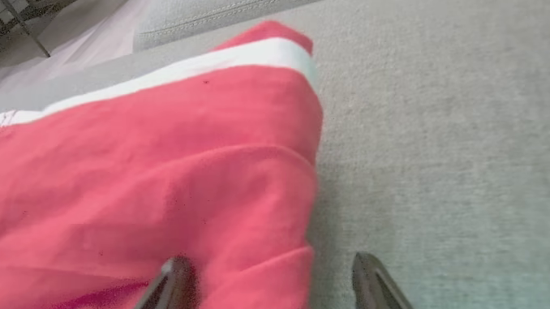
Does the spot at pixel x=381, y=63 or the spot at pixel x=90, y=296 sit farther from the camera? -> The spot at pixel x=381, y=63 is deeper.
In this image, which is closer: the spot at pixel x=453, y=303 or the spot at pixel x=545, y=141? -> The spot at pixel x=453, y=303 sits closer.
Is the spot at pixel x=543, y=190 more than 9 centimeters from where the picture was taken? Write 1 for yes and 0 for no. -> 1
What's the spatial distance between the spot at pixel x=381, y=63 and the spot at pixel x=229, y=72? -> approx 9.6 centimeters
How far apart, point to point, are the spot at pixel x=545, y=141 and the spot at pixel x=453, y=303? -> It comes to 6.4 centimeters.
